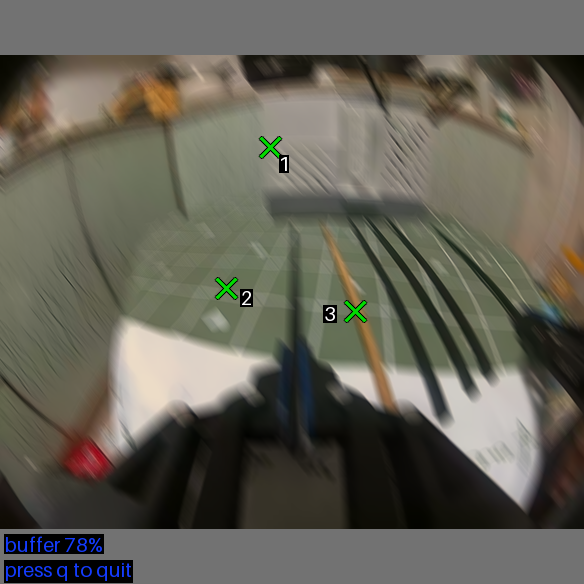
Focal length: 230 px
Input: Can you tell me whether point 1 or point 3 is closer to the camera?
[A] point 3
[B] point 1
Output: [A] point 3
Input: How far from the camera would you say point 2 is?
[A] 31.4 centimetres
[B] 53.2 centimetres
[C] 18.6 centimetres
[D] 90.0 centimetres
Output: [C] 18.6 centimetres
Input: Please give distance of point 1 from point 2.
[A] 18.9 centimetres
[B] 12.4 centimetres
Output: [A] 18.9 centimetres
